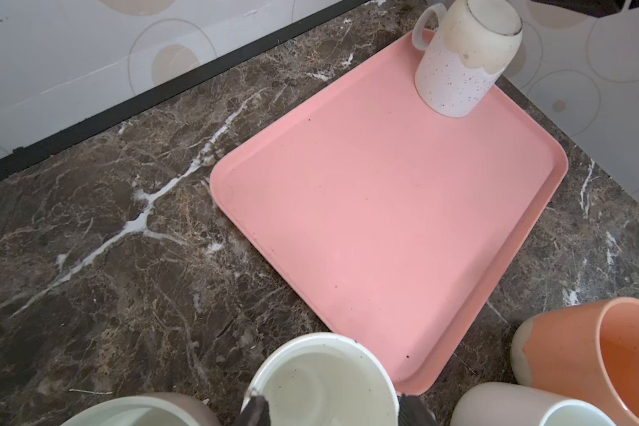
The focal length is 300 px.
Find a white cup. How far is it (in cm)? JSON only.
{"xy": [322, 381], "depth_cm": 23.8}
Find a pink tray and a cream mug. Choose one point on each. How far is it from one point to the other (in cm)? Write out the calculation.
Pink tray: at (387, 201), depth ≈ 32.0 cm
Cream mug: at (470, 51), depth ≈ 31.3 cm
Offset in the image plane ≈ 17.0 cm
Depth offset = 32.0 - 31.3 = 0.7 cm
Total distance = √(offset in the image plane² + depth offset²) = √(17.0² + 0.7²) = 17.0 cm
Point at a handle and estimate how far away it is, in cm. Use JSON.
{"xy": [434, 10], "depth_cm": 36.1}
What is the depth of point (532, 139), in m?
0.404
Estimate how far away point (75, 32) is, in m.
0.255
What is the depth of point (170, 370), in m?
0.229
